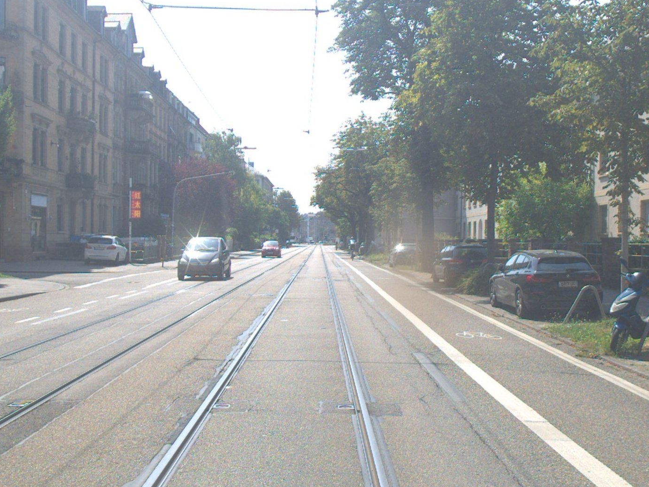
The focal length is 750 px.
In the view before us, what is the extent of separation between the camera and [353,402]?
7382 millimetres

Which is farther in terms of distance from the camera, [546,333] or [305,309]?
[305,309]

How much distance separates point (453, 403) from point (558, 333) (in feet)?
22.6

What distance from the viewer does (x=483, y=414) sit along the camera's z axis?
700 centimetres

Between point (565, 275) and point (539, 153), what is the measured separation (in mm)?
8325

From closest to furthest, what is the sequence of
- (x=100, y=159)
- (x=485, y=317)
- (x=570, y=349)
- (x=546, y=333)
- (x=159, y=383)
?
(x=159, y=383) < (x=570, y=349) < (x=546, y=333) < (x=485, y=317) < (x=100, y=159)

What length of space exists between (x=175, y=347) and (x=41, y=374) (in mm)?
2461

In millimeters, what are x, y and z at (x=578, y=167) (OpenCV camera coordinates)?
(7416, -2129, 21956)

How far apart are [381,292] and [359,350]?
12.0 meters

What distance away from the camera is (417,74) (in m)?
23.9

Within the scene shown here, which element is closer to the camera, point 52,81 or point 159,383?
point 159,383

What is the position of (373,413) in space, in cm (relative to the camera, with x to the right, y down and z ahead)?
(45, 150, 698)

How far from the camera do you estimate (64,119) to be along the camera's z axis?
49.1 meters

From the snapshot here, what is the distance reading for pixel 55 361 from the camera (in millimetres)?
9396

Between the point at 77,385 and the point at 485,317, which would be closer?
the point at 77,385

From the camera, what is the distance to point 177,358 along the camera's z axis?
9687 millimetres

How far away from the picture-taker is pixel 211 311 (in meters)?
16.1

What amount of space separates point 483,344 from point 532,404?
15.1 ft

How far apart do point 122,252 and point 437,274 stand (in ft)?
68.5

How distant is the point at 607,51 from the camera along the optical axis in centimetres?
1242

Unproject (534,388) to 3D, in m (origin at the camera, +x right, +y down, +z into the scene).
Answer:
(2.36, 1.55, 8.45)

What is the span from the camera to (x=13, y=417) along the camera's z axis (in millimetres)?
6627

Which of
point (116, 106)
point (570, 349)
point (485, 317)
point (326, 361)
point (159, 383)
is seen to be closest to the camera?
point (159, 383)
